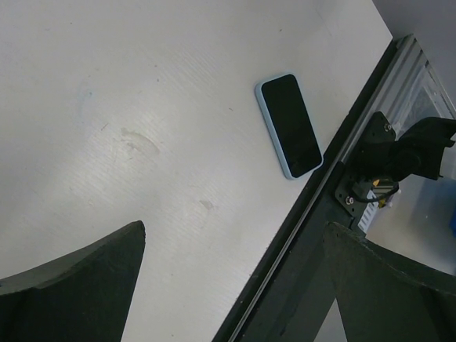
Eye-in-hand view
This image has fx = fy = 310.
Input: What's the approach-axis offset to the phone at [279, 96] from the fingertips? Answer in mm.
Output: ~306 millimetres
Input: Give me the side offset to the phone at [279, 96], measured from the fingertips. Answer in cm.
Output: 6 centimetres right
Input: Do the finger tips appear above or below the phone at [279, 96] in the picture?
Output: below
